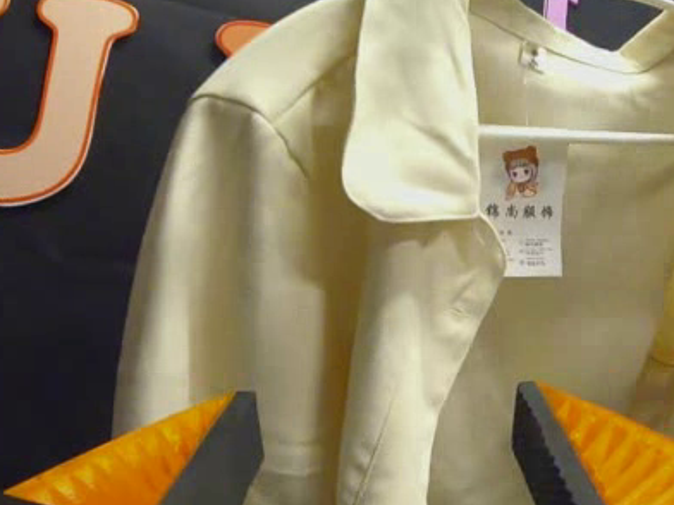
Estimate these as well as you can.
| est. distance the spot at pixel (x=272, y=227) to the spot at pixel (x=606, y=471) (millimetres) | 189 |
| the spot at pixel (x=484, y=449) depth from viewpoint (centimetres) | 30.3 |
